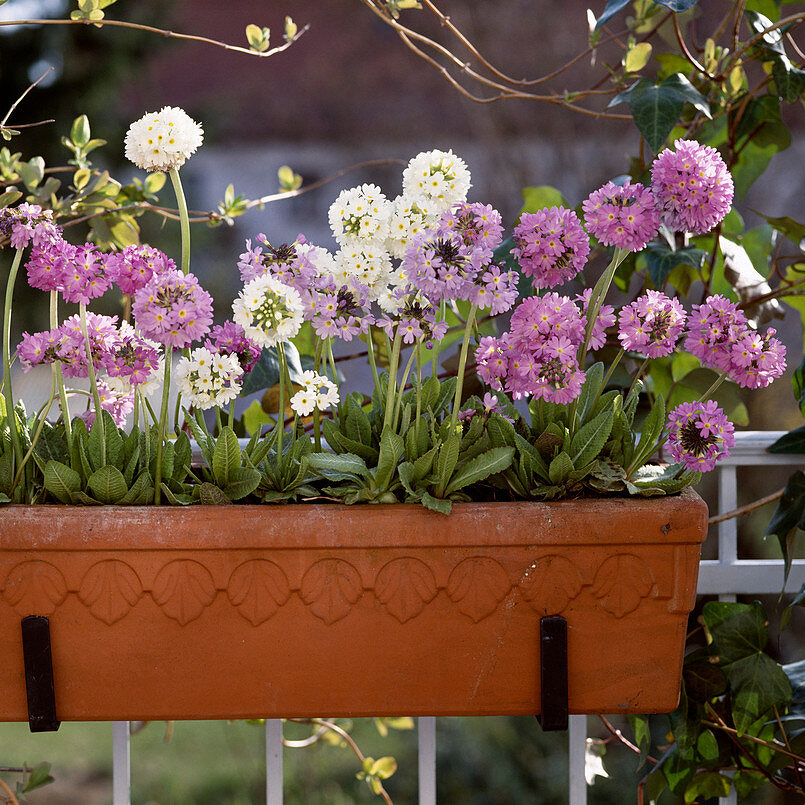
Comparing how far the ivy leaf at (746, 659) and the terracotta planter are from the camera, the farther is the ivy leaf.
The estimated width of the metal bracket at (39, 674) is 20 millimetres.
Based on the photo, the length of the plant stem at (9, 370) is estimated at 180 millimetres.
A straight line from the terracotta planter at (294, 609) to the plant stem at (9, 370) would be 267 millimetres long.
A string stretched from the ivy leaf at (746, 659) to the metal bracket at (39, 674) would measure 586 millimetres.
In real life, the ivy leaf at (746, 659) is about 99 millimetres long.
